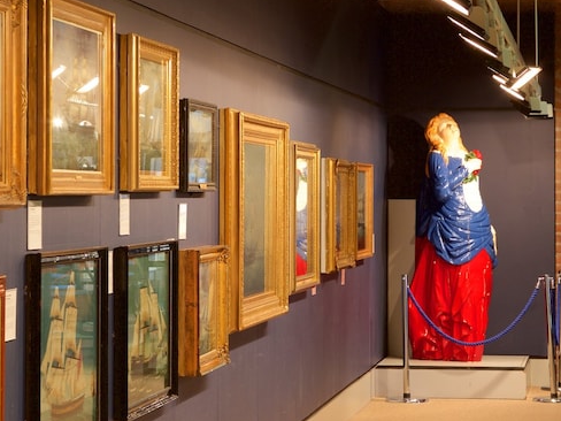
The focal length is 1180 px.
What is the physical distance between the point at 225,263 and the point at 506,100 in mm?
6383

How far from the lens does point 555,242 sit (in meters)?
11.7

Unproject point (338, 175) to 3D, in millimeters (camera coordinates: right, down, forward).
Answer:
(455, -274, 9226)

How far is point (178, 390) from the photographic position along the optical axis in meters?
5.45

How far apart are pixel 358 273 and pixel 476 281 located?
134 cm

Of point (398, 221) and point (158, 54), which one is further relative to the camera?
point (398, 221)

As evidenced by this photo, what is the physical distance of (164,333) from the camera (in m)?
5.15

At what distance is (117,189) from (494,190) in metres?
7.52

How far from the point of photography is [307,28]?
8077mm

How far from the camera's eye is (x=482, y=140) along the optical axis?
11.7 m

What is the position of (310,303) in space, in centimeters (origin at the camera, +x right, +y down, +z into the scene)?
(21, 65, 827)

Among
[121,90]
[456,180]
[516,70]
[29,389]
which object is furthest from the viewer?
[456,180]

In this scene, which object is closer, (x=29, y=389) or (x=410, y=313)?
(x=29, y=389)

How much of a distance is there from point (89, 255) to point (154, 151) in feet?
2.69

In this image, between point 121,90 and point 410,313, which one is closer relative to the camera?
point 121,90

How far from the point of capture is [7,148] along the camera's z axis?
3.69 m

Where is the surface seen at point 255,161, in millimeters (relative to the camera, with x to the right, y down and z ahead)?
(-138, -274, 6612)

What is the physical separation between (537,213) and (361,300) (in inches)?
96.5

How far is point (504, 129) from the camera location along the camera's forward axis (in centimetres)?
1166

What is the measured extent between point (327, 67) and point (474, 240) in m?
2.83

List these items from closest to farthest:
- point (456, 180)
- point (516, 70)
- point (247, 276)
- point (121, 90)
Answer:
point (121, 90), point (247, 276), point (516, 70), point (456, 180)

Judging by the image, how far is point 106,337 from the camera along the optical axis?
4550 millimetres

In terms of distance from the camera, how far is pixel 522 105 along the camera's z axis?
10.0 meters
